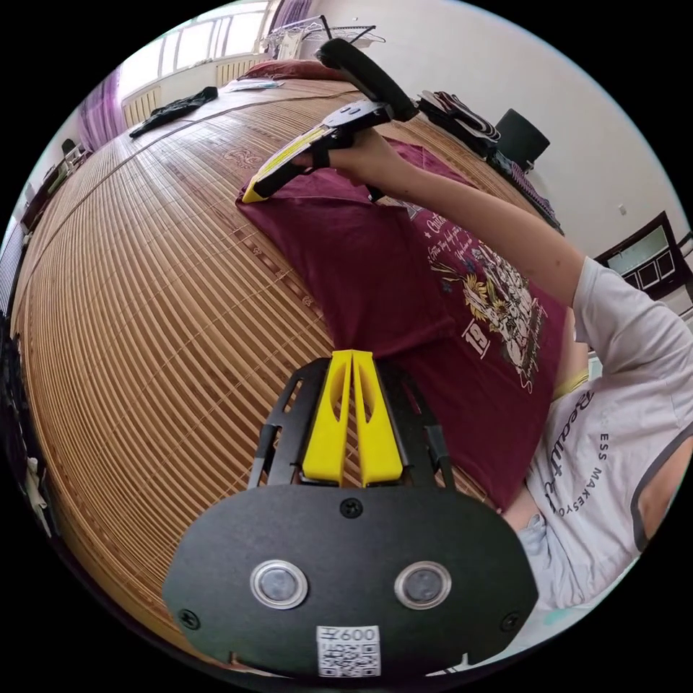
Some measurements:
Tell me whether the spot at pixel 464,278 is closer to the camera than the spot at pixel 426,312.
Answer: nope
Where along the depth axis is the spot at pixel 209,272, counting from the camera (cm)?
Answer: around 23.9 cm
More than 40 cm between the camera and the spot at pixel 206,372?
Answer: nope
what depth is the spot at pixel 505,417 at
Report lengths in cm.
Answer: around 32.2 cm
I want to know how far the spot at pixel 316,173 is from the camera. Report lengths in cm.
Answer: around 32.2 cm
